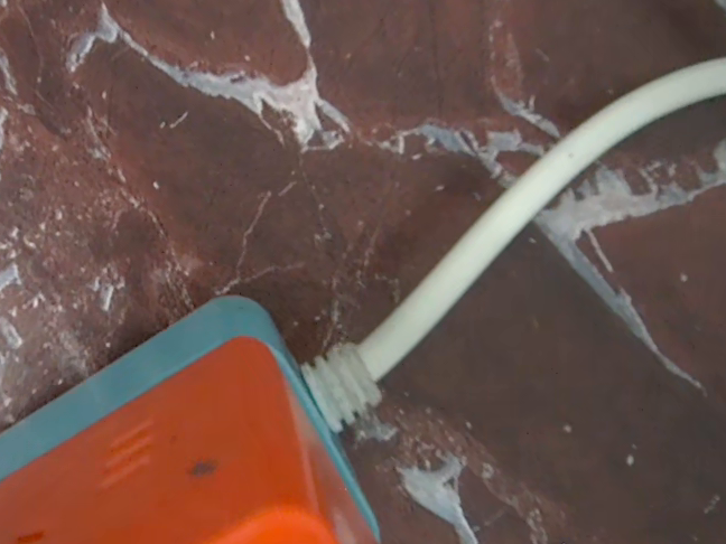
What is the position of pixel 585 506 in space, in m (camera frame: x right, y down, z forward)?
(0.050, 0.051, 0.204)

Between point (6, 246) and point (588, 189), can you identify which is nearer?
point (6, 246)

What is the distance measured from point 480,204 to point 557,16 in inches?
1.82

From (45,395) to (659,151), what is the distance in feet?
0.51

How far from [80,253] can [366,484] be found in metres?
0.08

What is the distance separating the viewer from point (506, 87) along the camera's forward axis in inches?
7.49

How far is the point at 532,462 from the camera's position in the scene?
20.0cm

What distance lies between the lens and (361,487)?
18.9 centimetres

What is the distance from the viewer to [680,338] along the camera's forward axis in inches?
8.16

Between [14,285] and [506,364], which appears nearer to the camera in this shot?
[14,285]

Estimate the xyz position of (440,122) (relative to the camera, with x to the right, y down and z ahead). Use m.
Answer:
(0.017, -0.034, 0.186)

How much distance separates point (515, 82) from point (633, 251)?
0.05 metres

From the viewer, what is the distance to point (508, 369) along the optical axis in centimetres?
19.6

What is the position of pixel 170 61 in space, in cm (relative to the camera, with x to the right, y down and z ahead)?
(-4.5, -4.6, 16.8)

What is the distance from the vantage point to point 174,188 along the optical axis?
6.71 inches

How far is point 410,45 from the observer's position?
183 mm

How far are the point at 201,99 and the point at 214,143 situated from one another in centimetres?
1.0

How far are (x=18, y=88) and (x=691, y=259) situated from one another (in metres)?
0.17

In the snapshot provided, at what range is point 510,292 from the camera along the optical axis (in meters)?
0.20

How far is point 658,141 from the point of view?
0.20 metres
